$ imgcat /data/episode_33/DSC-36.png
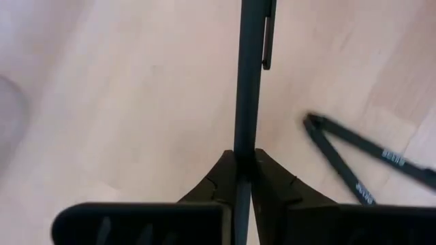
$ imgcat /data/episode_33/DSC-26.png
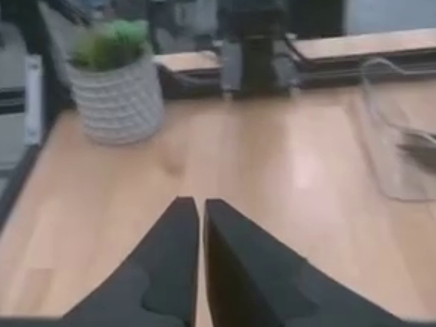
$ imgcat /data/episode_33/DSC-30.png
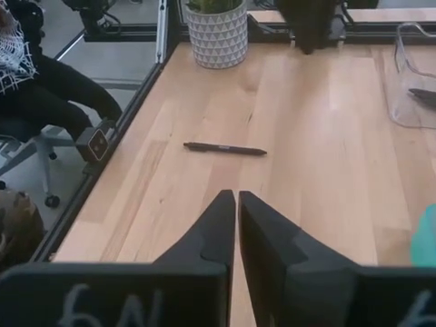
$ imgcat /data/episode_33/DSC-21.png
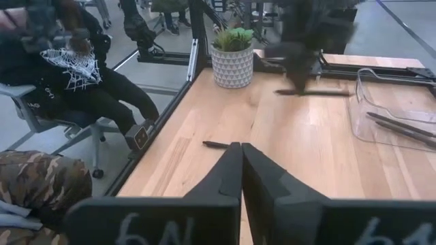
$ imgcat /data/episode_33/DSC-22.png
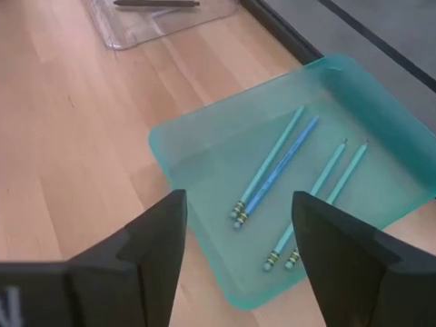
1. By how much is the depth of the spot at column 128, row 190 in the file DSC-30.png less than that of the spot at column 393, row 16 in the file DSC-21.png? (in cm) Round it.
311 centimetres
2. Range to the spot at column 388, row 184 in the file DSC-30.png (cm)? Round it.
43 centimetres
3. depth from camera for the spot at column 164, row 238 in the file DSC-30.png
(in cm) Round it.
40 centimetres
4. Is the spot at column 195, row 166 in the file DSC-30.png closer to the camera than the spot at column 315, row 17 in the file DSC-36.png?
nope
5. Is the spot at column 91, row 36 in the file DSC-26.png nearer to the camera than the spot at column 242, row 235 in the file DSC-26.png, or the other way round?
the spot at column 242, row 235 in the file DSC-26.png
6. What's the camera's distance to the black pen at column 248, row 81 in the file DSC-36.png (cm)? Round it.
9 centimetres
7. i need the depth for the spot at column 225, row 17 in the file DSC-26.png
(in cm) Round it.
75 centimetres
